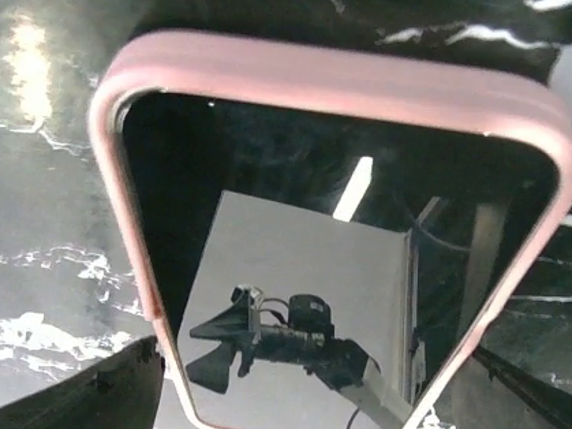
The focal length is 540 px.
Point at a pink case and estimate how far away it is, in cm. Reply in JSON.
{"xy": [427, 94], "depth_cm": 7.4}
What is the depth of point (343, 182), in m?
0.090
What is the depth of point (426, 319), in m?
0.120
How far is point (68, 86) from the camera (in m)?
0.089
